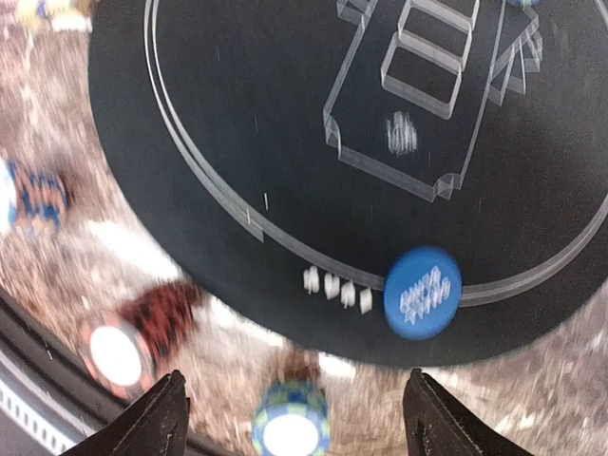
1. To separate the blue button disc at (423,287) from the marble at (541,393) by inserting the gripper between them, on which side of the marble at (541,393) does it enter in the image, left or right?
left
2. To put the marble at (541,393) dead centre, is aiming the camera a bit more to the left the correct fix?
no
